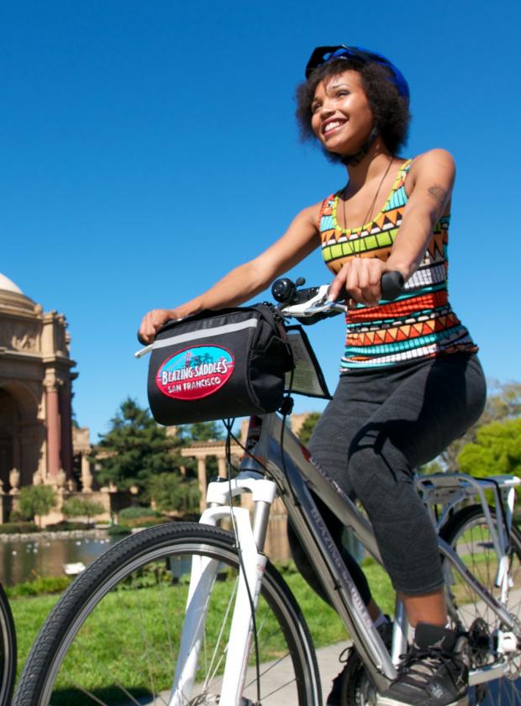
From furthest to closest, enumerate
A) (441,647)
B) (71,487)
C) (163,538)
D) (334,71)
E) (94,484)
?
1. (94,484)
2. (71,487)
3. (334,71)
4. (441,647)
5. (163,538)

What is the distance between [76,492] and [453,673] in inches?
2045

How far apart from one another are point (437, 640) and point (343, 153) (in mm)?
1521

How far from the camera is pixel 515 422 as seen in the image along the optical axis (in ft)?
62.3

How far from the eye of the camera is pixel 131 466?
5491 centimetres

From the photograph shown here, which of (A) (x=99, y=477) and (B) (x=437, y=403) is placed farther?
(A) (x=99, y=477)

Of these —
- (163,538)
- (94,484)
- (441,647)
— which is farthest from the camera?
(94,484)

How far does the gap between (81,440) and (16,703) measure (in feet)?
242

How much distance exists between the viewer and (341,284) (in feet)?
5.93

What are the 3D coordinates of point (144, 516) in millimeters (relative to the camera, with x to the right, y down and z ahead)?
(-6618, 9294, 45625)

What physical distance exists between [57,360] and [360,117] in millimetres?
54290

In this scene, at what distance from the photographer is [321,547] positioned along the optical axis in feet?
6.98

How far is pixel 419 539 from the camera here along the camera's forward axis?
7.18ft

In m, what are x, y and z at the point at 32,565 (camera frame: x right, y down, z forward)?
(-5.67, 5.28, 19.95)

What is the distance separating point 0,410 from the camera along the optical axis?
2325 inches

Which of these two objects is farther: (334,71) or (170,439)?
(170,439)

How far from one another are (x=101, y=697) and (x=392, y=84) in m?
2.56

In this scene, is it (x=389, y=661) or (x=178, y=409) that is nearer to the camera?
(x=178, y=409)

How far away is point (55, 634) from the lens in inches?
60.8

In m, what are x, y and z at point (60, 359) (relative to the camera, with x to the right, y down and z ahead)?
(-13.72, 0.43, 55.16)

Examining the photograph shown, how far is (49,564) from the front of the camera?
20.2 meters

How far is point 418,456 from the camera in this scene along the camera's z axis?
230cm

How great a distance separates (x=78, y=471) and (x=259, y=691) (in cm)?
6614
